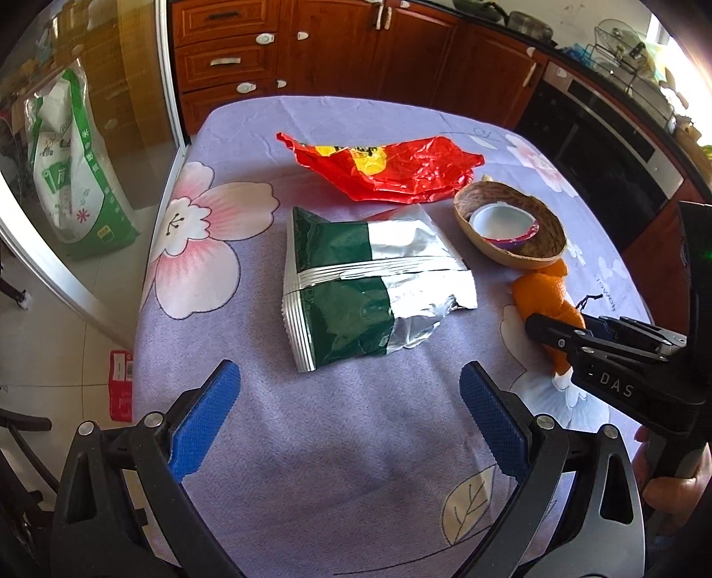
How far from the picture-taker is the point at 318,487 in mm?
108

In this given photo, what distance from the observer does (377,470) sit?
11.6 centimetres

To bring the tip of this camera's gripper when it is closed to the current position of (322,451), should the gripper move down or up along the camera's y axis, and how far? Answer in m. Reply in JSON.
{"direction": "down", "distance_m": 0.046}

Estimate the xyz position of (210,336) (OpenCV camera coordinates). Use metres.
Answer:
(-0.078, 0.027, 0.140)

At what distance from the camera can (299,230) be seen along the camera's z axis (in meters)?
0.16

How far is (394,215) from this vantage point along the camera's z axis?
0.18m

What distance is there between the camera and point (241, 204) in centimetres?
19.4

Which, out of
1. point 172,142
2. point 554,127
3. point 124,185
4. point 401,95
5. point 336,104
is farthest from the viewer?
point 554,127

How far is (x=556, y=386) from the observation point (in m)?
0.15

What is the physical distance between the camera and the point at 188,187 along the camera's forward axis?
0.20 metres

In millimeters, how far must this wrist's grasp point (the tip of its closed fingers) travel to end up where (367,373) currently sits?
20

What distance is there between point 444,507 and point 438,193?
240 millimetres

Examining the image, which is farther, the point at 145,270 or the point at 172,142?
the point at 172,142

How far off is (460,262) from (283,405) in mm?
143

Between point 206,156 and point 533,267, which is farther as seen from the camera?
point 206,156

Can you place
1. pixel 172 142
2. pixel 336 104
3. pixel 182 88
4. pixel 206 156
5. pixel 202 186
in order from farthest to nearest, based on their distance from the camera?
pixel 172 142 > pixel 182 88 > pixel 336 104 > pixel 206 156 > pixel 202 186

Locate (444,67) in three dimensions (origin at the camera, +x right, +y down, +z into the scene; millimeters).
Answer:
(465, -1065, 933)

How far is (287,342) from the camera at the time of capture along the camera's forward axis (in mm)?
146

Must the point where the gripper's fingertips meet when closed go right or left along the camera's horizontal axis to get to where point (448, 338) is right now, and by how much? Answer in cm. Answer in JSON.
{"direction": "right", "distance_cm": 6.3}

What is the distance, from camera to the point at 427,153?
0.811 feet

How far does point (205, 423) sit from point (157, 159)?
1.04 m

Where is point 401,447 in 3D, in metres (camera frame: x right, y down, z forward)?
(0.028, 0.083, 0.123)

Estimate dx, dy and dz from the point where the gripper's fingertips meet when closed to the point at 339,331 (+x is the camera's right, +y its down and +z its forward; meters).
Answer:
(-0.004, -0.013, 0.006)

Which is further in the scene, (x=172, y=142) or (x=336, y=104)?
(x=172, y=142)

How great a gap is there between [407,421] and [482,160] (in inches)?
9.66

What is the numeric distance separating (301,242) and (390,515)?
159 millimetres

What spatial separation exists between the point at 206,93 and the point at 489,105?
117.3 cm
